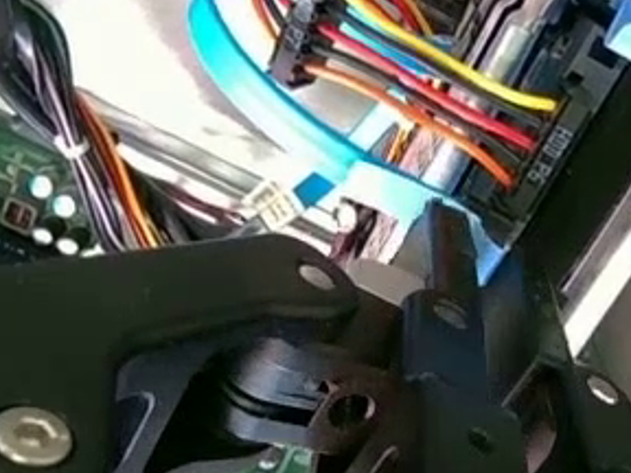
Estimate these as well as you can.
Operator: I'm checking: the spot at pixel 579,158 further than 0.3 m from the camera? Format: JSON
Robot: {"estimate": false}
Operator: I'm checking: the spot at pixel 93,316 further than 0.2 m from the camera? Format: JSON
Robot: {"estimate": false}
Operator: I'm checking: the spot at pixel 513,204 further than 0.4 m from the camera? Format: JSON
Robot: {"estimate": false}
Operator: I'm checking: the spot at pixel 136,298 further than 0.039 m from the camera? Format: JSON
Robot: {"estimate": true}
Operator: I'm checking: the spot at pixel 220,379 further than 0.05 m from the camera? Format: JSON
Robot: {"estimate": true}
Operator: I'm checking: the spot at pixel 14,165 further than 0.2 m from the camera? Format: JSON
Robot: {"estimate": true}
